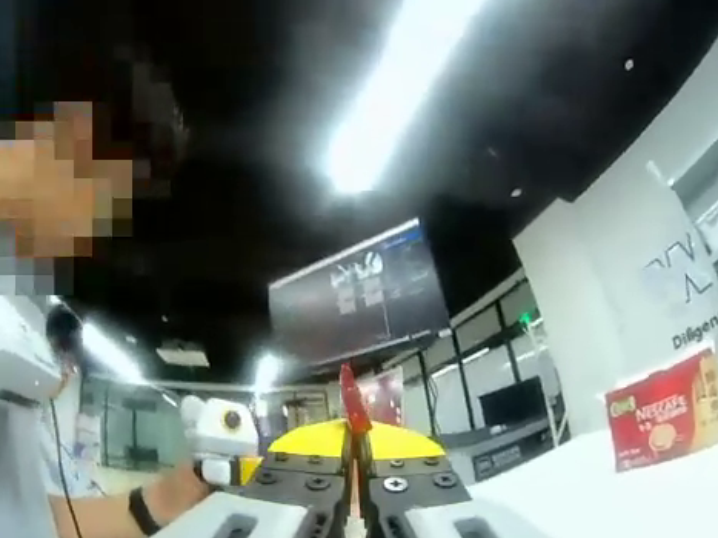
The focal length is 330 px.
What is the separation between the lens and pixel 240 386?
210.20 inches

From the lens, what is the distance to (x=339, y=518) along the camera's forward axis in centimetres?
5.6

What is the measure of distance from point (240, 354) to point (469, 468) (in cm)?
389.5

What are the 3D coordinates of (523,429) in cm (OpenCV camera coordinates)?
(131.8, 128.8, 213.1)

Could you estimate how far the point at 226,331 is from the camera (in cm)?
403.9

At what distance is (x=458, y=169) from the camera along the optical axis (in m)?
2.279

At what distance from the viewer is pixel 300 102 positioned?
171.3cm

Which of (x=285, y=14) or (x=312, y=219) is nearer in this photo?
(x=285, y=14)

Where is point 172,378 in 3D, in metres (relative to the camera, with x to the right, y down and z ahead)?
(-3.329, 1.971, 4.893)

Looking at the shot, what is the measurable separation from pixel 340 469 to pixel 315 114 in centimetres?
200.9

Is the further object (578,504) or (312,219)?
(312,219)

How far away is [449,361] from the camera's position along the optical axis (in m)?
4.795

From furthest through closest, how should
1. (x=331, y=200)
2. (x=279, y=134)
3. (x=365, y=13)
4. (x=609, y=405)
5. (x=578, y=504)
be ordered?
1. (x=331, y=200)
2. (x=279, y=134)
3. (x=365, y=13)
4. (x=609, y=405)
5. (x=578, y=504)

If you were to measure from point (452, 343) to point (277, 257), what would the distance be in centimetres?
316.9

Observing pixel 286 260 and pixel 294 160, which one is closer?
pixel 294 160

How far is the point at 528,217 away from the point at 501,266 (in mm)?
891

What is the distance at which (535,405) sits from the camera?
8.668ft

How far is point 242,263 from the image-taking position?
9.587 feet

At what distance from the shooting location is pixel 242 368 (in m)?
5.222

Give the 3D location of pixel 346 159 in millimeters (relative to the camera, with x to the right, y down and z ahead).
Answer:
(-72, -651, 1847)

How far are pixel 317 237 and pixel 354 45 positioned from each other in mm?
1652

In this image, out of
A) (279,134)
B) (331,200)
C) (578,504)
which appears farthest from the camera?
(331,200)

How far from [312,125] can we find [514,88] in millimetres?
1329
